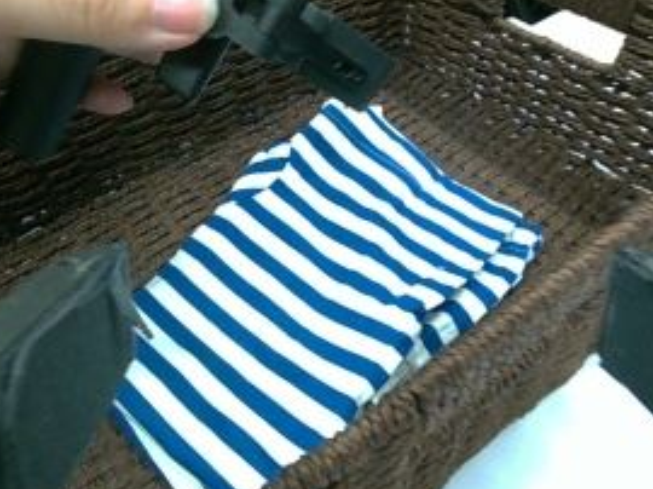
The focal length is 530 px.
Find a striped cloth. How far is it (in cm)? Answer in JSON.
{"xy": [351, 257], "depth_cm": 26.5}
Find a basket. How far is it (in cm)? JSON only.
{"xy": [627, 148], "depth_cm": 29.8}
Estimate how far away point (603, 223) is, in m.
0.298
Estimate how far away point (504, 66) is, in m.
0.342
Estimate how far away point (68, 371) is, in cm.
6.9
